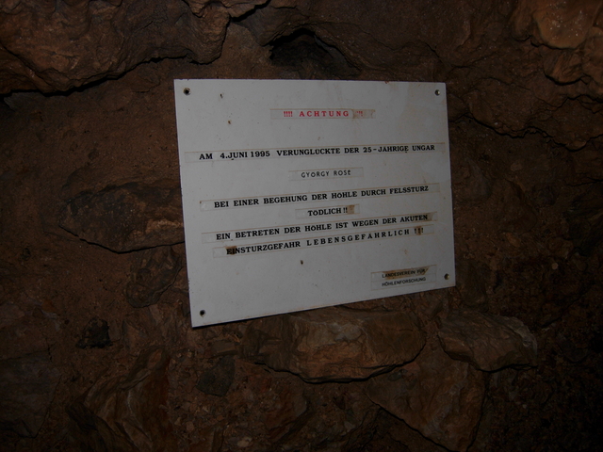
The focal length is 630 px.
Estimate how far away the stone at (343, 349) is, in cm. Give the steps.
Edge pixels: (241, 348), (424, 340)
True span ~ 25.7 cm
Apparent span = sqrt((424 - 241)**2 + (348 - 340)**2) = 183 px
Depth = focal length * true span / apparent span = 630 * 25.7 / 183 = 88.5 cm
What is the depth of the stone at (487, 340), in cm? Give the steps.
Edge pixels: (438, 332), (537, 350)
True span ~ 15.9 cm
Apparent span = sqrt((537 - 438)**2 + (350 - 332)**2) = 101 px
Depth = focal length * true span / apparent span = 630 * 15.9 / 101 = 99.2 cm
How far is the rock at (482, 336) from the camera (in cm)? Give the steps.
Edge pixels: (438, 333), (537, 351)
True span ~ 15.8 cm
Apparent span = sqrt((537 - 438)**2 + (351 - 333)**2) = 101 px
Depth = focal length * true span / apparent span = 630 * 15.8 / 101 = 98.6 cm
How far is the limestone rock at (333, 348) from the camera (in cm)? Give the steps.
Edge pixels: (242, 348), (425, 340)
True span ~ 25.6 cm
Apparent span = sqrt((425 - 242)**2 + (348 - 340)**2) = 183 px
Depth = focal length * true span / apparent span = 630 * 25.6 / 183 = 88.1 cm
